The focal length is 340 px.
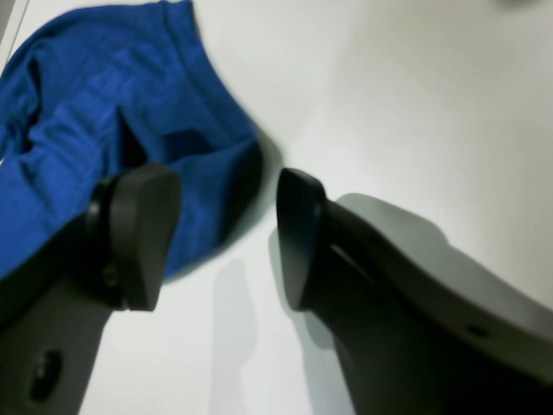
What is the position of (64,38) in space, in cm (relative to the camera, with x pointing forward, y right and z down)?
(31.9, -21.6, -17.3)

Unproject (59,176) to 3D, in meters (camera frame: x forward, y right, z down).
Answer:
(0.294, -0.205, -0.030)

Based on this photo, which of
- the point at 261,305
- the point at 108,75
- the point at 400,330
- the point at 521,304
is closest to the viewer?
the point at 400,330

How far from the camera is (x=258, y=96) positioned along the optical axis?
17.3cm

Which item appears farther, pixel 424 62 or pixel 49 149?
pixel 49 149

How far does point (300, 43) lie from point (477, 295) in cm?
12.8

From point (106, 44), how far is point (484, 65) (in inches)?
10.80

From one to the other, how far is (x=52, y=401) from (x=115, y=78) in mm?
253

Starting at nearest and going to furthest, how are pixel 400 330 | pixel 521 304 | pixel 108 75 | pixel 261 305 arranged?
pixel 400 330 → pixel 521 304 → pixel 261 305 → pixel 108 75

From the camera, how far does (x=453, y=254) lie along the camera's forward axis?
0.116 metres

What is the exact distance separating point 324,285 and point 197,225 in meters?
0.087

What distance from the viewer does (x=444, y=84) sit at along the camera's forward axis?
12.6 cm

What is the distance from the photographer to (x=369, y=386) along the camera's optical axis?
0.076 metres

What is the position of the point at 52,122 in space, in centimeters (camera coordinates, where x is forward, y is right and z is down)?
(30.9, -22.2, -8.4)

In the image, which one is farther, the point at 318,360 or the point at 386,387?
the point at 318,360

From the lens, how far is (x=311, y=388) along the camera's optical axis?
0.443ft

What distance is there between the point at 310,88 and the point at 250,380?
13.5 centimetres

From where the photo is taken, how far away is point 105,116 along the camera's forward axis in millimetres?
257

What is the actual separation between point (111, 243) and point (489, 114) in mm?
122

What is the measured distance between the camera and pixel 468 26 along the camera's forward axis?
4.92 inches

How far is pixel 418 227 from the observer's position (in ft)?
0.404

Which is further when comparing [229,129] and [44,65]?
[44,65]

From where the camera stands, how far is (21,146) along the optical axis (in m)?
0.359
